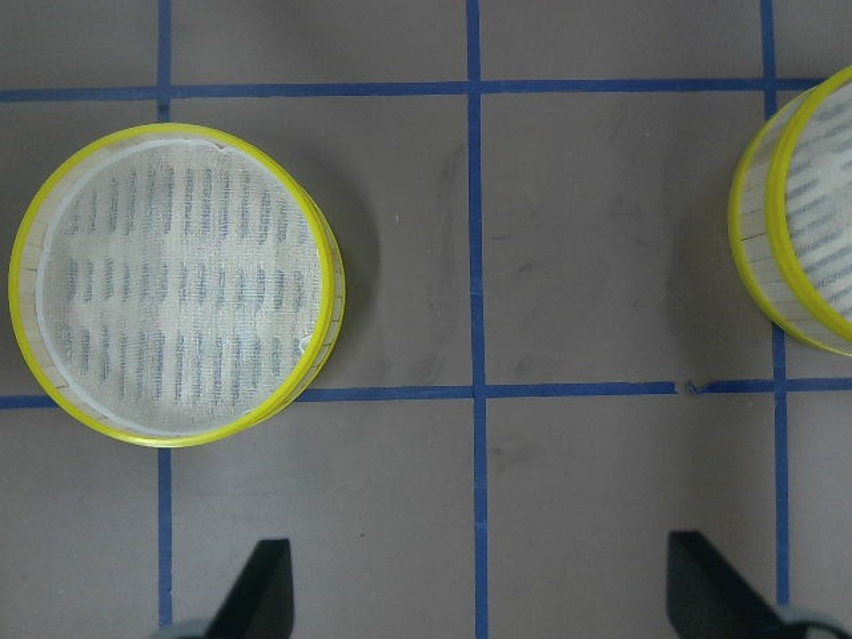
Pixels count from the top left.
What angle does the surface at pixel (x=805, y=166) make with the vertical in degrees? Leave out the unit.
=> 87
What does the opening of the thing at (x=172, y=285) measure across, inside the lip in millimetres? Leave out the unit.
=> 208
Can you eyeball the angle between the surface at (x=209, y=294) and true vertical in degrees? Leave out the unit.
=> 88
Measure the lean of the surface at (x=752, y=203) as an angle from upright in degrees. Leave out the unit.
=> 1
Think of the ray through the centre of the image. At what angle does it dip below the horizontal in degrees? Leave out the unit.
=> 89
